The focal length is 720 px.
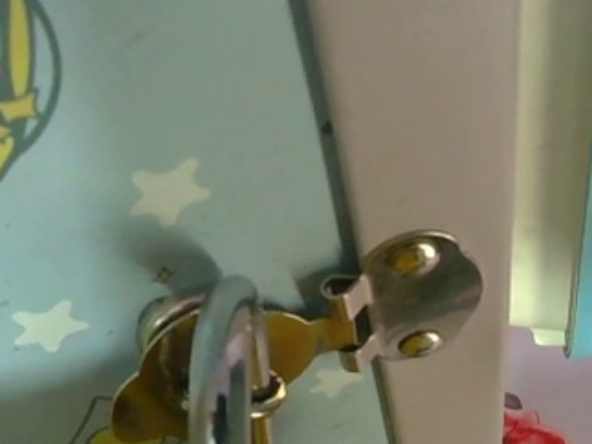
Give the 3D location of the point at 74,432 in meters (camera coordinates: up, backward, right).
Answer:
(-0.027, -0.090, -0.029)

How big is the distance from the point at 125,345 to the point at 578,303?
33.1cm

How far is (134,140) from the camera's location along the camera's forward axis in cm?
6.5

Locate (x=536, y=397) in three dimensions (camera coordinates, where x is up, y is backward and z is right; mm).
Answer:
(-166, -687, 227)

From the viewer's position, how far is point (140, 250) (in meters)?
0.073

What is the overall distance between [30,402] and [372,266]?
4.5cm

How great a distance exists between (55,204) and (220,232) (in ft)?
0.054

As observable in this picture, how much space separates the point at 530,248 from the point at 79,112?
1.102 ft

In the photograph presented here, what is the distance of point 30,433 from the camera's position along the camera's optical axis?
0.089m

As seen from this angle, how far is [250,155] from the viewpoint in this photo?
6.7cm

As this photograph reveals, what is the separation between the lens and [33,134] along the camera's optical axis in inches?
2.50

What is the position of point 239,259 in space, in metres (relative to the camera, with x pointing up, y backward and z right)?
(-0.004, -0.075, -0.006)

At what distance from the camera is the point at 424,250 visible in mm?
77

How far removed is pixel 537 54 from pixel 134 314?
0.876 ft

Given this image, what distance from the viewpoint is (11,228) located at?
0.069 m

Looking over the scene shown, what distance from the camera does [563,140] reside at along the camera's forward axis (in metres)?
0.324

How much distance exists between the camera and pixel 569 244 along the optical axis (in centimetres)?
35.4
